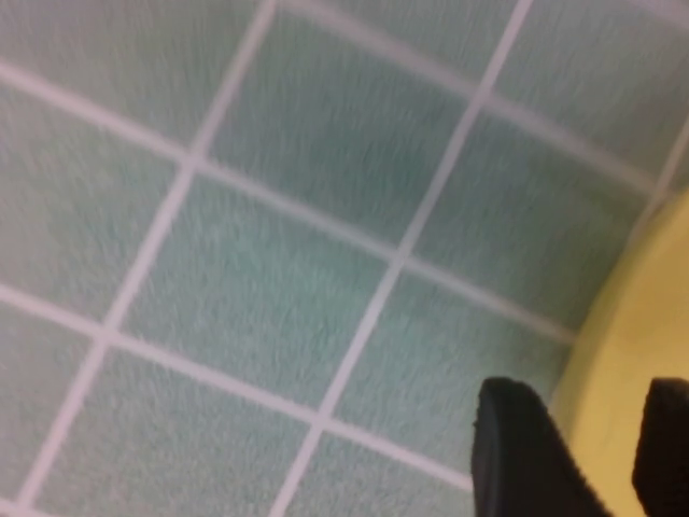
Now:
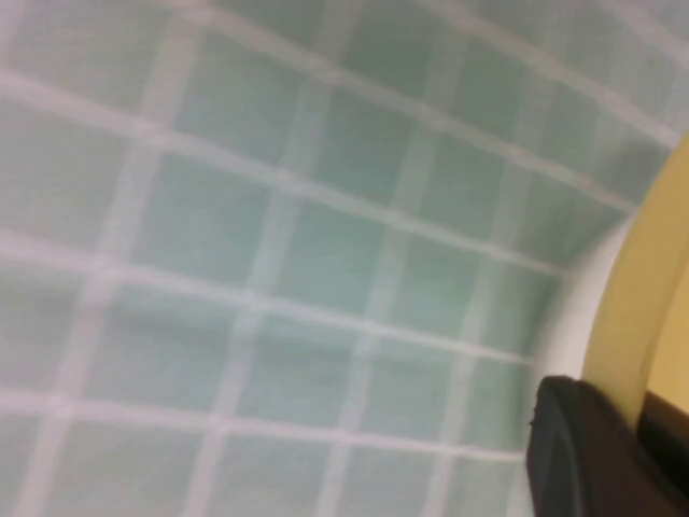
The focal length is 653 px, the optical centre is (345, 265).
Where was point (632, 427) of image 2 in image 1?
on the gripper
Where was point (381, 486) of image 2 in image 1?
out of view
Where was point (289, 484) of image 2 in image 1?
out of view
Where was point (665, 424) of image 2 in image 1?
on the gripper
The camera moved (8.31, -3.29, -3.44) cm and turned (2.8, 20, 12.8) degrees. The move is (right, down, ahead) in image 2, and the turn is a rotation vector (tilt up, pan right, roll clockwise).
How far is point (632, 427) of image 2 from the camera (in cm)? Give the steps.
Same point in image 1: it moves with the camera, so can't triangulate
Depth by eye ≈ 9.7 cm
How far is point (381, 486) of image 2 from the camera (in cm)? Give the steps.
Same point in image 1: out of view, so can't triangulate
Depth by eye ≈ 23.5 cm
